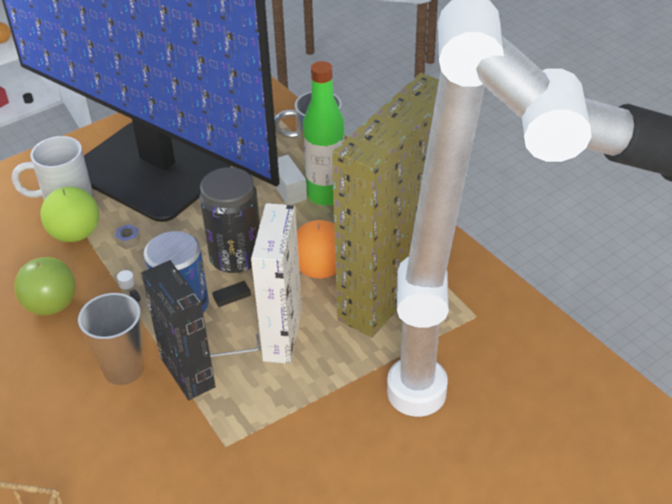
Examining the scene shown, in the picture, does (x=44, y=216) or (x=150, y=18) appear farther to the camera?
(x=44, y=216)

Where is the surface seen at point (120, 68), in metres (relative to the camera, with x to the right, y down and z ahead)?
(-0.317, -0.270, 1.459)

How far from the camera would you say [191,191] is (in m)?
1.536

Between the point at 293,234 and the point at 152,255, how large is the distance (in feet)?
0.639

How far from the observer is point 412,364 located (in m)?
1.188

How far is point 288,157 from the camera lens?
1.540 m

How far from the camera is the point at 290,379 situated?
4.201ft

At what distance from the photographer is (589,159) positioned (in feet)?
8.951

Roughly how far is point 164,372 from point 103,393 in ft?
0.265

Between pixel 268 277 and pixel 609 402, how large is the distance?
0.457 m

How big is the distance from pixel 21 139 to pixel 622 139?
2.290m

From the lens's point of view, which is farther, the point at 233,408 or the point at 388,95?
the point at 388,95

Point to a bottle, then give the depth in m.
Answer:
(322, 134), 1.425 m

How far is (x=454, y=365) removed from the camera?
4.242 feet

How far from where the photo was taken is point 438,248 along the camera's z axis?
41.31 inches

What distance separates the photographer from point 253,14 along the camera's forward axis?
47.88 inches

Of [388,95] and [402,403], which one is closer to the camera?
[402,403]

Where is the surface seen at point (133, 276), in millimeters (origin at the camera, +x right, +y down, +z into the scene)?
(-287, 35, 1403)
